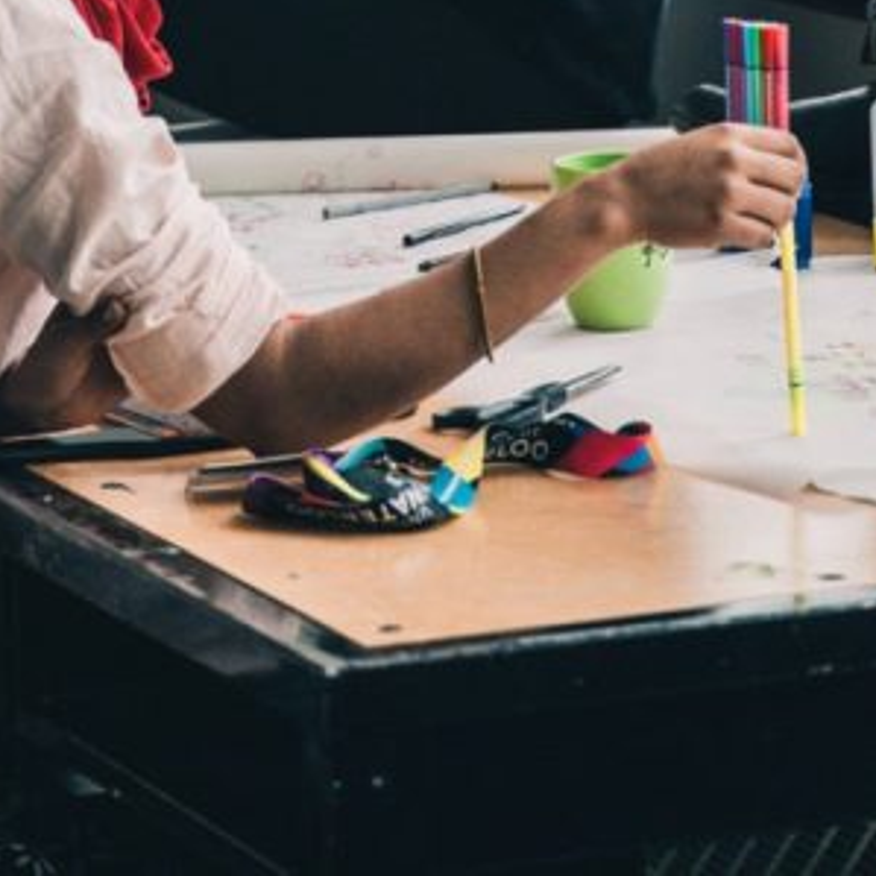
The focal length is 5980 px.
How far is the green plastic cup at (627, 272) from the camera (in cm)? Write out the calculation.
Edges: (603, 151), (624, 333)
Physical span parallel to the image plane ≈ 11.5 cm
Span in pixels = √((624 − 603)² + (333 − 151)²) = 183 px
Distance from the camera = focal length × physical span ÷ span in pixels = 5980 × 11.5 ÷ 183 = 375.8 cm
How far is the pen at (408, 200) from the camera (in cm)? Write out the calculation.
Edges: (320, 214), (496, 184)
Physical span parallel to the image plane ≈ 12.4 cm
Span in pixels = √((496 − 320)² + (214 − 184)²) = 179 px
Distance from the camera = focal length × physical span ÷ span in pixels = 5980 × 12.4 ÷ 179 = 414.3 cm
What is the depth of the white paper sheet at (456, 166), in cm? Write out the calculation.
Edges: (177, 148), (673, 135)
Physical span parallel to the image plane ≈ 35.1 cm
Span in pixels = √((673 − 177)² + (148 − 135)²) = 496 px
Distance from the camera = focal length × physical span ÷ span in pixels = 5980 × 35.1 ÷ 496 = 423.2 cm
